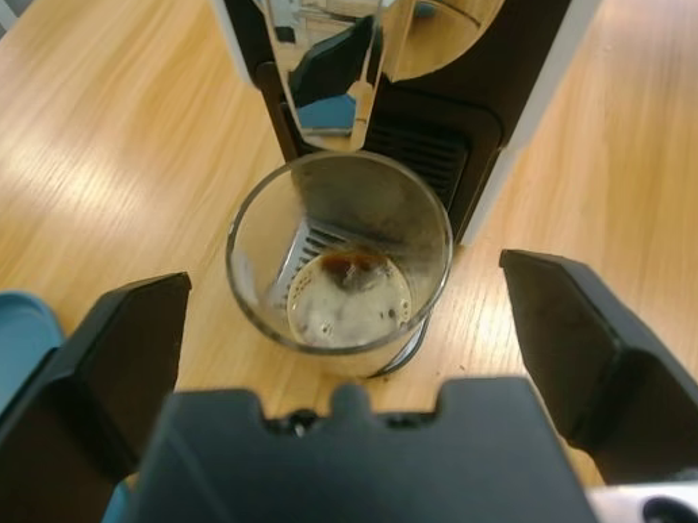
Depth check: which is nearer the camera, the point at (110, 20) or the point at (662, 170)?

the point at (662, 170)

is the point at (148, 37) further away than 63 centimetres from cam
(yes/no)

no

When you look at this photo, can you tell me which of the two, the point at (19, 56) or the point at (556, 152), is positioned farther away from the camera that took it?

the point at (19, 56)

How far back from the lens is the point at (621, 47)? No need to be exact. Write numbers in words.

thirty centimetres

